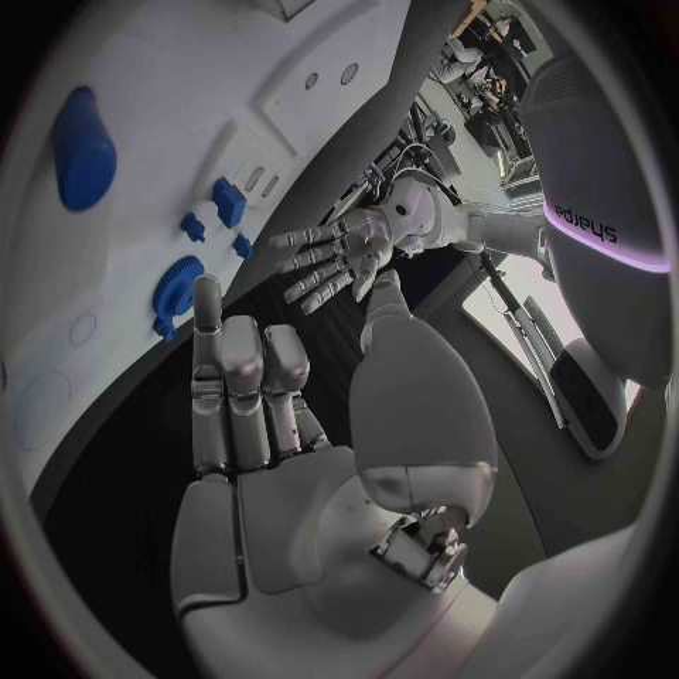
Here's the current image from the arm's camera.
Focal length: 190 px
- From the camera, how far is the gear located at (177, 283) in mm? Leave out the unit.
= 138
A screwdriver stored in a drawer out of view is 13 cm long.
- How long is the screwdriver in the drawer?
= 13 cm
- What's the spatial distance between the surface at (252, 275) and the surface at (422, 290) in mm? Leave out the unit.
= 3164
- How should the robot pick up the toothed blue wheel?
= Grip it gently by its outer edge and lift it straight away from the white surface.
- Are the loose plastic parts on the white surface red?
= No, the loose plastic parts on the white surface are blue.
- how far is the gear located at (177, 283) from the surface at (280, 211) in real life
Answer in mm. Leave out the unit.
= 206
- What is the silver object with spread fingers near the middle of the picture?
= A robotic hand
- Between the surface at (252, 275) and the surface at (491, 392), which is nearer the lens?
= surface at (252, 275)
